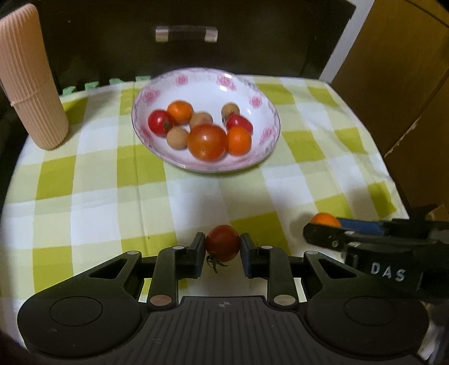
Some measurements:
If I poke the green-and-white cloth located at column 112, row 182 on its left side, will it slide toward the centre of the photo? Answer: yes
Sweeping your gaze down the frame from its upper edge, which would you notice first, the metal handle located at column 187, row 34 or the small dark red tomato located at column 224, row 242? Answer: the metal handle
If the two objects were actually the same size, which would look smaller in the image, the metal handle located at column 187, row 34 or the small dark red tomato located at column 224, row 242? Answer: the metal handle
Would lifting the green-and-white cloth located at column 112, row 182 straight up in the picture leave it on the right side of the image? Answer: no
